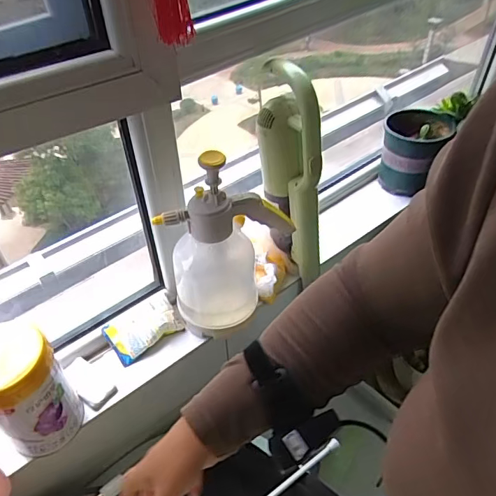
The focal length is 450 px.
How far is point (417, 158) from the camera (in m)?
0.983
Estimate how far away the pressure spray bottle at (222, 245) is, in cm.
76.9
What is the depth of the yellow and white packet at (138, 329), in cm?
86.9
